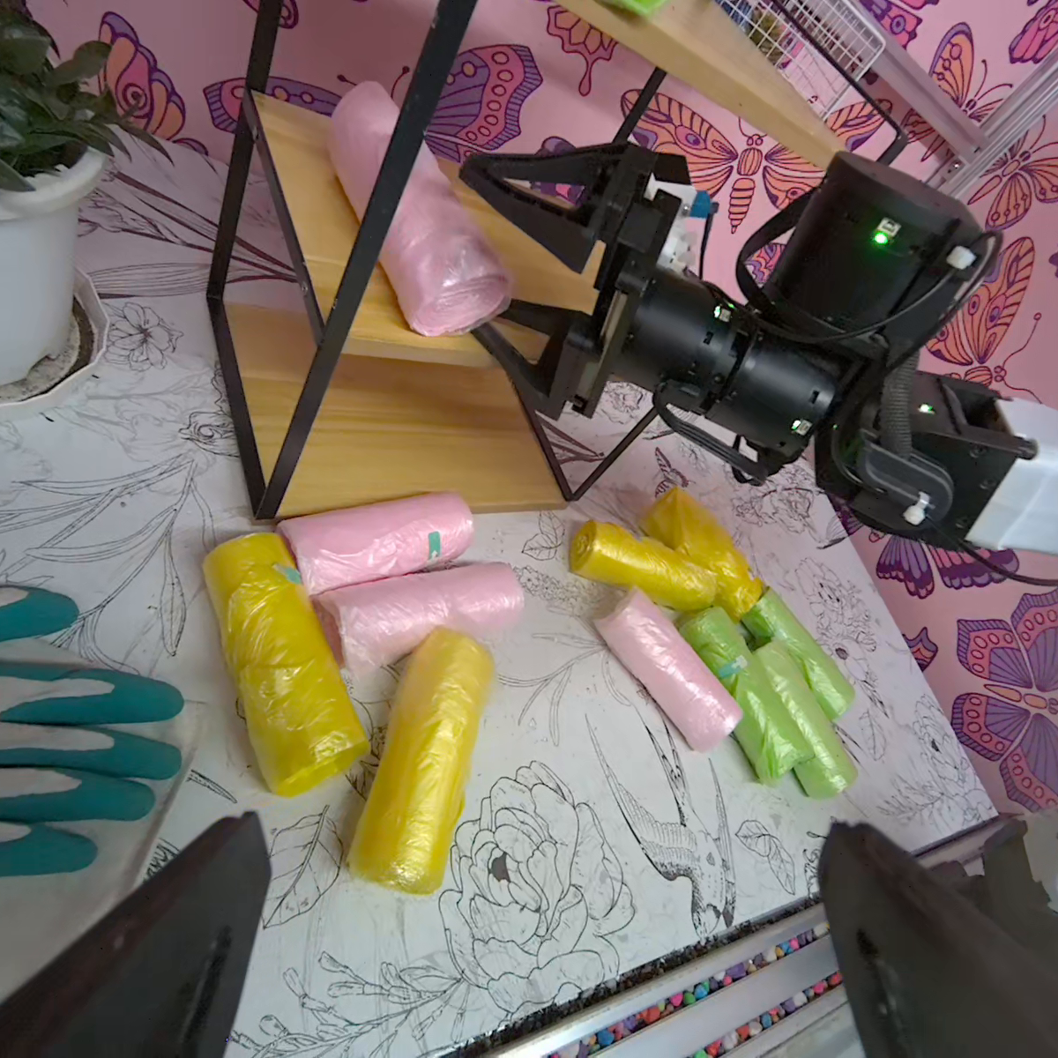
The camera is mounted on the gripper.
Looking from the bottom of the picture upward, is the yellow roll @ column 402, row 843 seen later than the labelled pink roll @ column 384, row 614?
no
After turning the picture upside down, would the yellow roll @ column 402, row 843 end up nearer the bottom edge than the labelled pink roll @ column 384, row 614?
no
